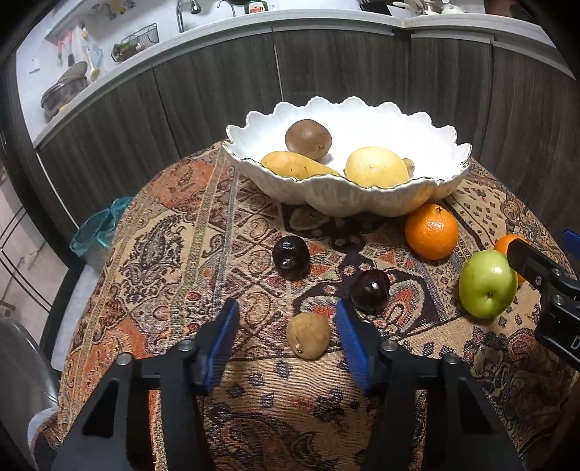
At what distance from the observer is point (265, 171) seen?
0.502 ft

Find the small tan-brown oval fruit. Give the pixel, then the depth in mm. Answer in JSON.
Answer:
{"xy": [308, 335], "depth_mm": 111}

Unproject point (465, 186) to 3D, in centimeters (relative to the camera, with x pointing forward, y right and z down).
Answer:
(21.7, 23.5, -7.8)

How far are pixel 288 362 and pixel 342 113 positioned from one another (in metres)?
0.356

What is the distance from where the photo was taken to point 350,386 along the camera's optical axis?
0.103 m

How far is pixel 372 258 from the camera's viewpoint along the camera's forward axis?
166 millimetres

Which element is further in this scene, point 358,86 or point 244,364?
point 358,86

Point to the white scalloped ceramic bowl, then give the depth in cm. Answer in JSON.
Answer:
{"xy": [363, 120], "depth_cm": 30.3}

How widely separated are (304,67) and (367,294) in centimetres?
69.8

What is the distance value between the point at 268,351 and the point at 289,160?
0.144m

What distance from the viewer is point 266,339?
129 mm

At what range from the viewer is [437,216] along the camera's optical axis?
141 mm

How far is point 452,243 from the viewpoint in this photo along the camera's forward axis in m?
0.138

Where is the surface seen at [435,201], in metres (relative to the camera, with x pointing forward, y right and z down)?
(0.163, 0.132, -0.039)

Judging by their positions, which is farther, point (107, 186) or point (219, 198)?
point (107, 186)

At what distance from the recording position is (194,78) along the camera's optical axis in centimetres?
50.9

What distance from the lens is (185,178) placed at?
11.84 inches

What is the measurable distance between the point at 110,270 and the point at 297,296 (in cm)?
20.0
